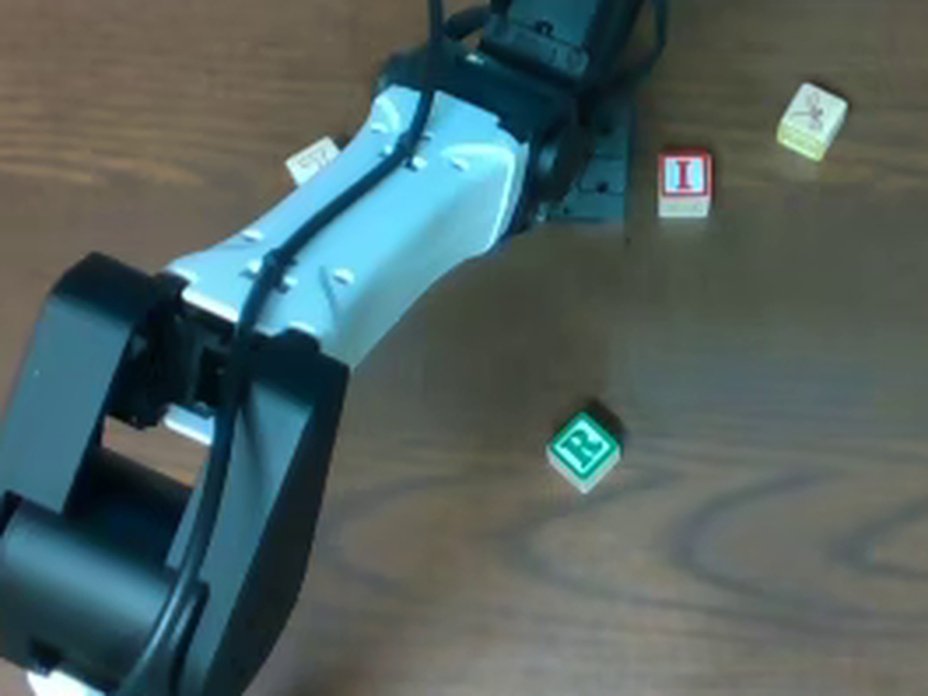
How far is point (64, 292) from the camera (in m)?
0.483
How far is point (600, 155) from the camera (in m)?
0.840
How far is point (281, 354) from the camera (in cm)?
48.5
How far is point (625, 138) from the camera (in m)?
0.839
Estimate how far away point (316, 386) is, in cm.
47.7
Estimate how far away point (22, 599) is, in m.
0.493
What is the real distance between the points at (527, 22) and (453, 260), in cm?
14.2
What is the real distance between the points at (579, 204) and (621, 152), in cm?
3.5
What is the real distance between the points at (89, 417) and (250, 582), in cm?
6.9
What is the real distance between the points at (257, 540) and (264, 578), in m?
0.025
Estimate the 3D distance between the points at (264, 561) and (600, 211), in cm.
38.4
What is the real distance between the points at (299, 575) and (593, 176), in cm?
35.4
